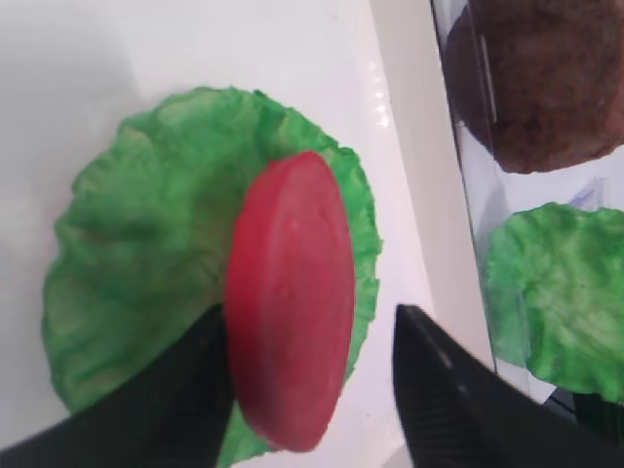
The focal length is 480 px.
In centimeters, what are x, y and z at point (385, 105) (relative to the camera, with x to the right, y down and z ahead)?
(3.1, -4.5, 20.4)

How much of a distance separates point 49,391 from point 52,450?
0.087 m

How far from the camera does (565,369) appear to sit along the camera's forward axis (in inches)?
10.25

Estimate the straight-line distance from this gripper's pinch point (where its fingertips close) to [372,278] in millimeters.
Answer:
65

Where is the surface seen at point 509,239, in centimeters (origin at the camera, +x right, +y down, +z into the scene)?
(10.1, 1.4, 24.6)

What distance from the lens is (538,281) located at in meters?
0.248

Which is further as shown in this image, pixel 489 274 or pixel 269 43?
pixel 489 274

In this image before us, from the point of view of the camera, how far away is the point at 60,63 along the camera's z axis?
0.434 feet

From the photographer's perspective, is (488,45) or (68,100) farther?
(488,45)

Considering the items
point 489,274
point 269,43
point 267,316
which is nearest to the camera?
point 267,316

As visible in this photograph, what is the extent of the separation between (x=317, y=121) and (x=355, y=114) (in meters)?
0.020

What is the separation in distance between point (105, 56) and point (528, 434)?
5.42 inches

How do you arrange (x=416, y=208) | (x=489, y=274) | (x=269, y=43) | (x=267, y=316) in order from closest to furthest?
(x=267, y=316) < (x=269, y=43) < (x=416, y=208) < (x=489, y=274)

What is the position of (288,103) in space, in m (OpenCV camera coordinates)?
(-0.009, -0.040, 0.175)

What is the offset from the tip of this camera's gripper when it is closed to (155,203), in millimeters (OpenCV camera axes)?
(-43, -30, 7)

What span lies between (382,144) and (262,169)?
7.5 centimetres

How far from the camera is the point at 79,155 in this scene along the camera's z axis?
13.6cm

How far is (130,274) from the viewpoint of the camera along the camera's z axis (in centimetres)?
12.6

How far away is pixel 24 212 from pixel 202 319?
2.37 inches

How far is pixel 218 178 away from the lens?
0.138 meters

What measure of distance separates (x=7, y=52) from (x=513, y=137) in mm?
180

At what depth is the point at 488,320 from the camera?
24.7 centimetres

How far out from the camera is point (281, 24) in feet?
0.563

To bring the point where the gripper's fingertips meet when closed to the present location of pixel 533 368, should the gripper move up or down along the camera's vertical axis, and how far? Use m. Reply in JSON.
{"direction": "down", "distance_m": 0.060}

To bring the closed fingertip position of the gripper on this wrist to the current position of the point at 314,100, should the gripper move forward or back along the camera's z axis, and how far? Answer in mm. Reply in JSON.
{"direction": "forward", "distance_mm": 61}

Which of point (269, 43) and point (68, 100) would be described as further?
point (269, 43)

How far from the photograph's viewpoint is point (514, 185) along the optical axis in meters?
0.270
